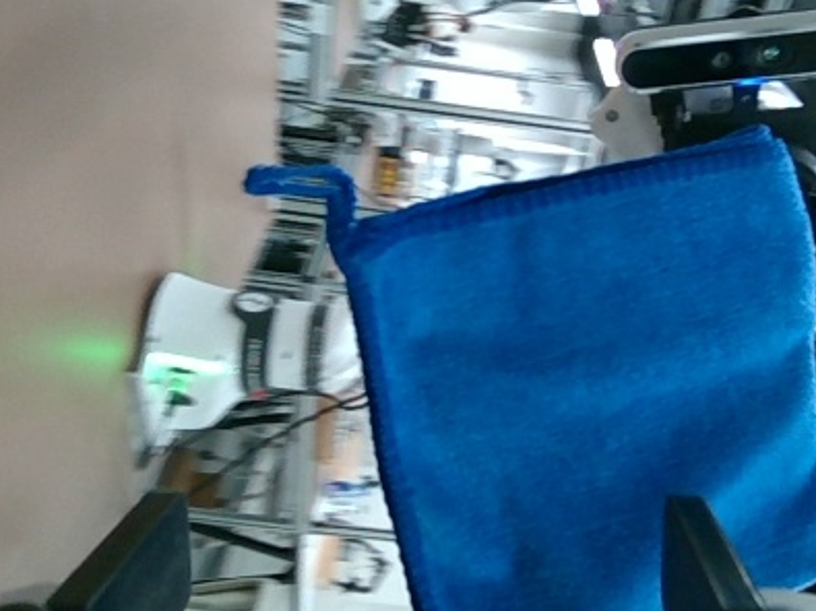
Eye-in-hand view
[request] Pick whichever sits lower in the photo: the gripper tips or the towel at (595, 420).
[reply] the gripper tips
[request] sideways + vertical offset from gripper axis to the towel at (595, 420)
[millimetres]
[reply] 41 to the right, then 12 up
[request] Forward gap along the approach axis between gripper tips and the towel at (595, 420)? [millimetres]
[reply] 44
